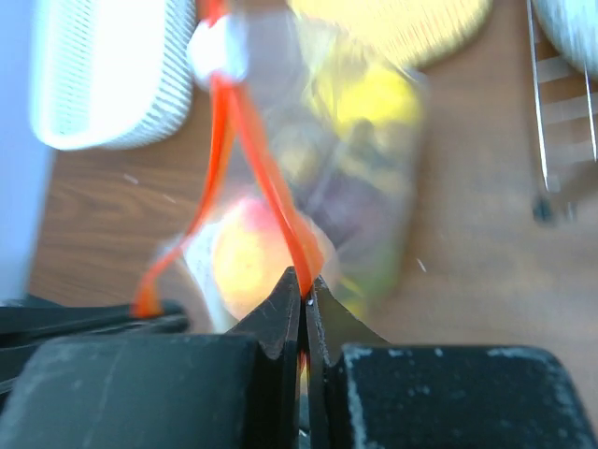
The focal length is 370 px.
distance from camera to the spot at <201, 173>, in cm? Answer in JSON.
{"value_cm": 49.7}
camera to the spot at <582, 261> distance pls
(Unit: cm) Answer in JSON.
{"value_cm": 30.9}
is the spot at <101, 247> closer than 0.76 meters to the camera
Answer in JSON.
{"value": true}
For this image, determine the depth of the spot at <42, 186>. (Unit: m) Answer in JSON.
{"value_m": 0.653}
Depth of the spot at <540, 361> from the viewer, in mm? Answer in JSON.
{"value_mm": 33}
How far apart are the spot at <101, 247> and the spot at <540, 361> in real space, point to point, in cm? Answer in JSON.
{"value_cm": 63.3}
